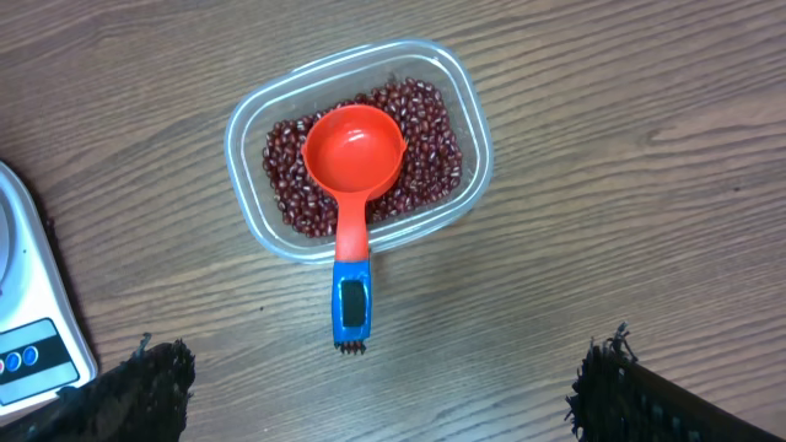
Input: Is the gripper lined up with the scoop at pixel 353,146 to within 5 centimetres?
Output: yes
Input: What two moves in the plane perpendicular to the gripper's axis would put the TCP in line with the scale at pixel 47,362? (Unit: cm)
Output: 27 centimetres to the left, then 16 centimetres down
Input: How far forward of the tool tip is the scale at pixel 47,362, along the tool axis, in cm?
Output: 16 centimetres
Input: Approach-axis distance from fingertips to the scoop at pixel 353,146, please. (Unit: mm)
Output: 199 millimetres
